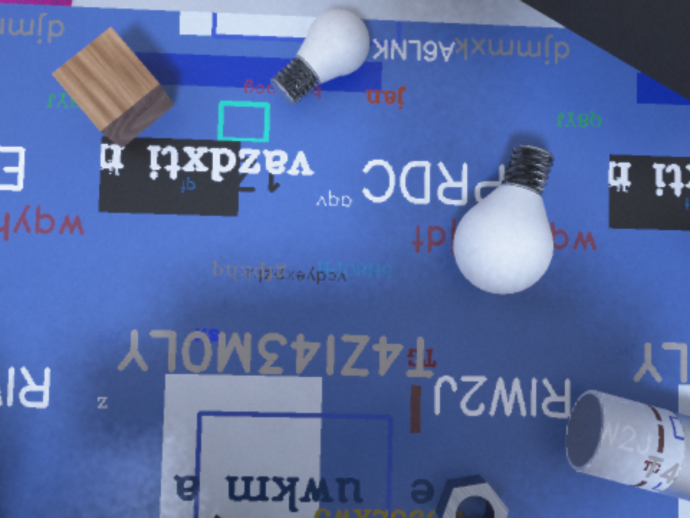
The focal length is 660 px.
How far does the camera sit from the cube at <114, 88>? (in cm) No need to be exact.
20 centimeters.

So how far away from us is the battery at <661, 451> in this picture? (in cm) No need to be exact.
20 centimeters.

distance from camera to the bulb at <509, 228>? (in cm) No need to be exact.
20 centimeters.

How far does the point at <362, 289> lie from the point of view of this shot? (in cm) No need to be exact.
22 centimeters.

So how far away from us is the nut at <469, 488> in this picture? (in cm) No need to be exact.
21 centimeters.

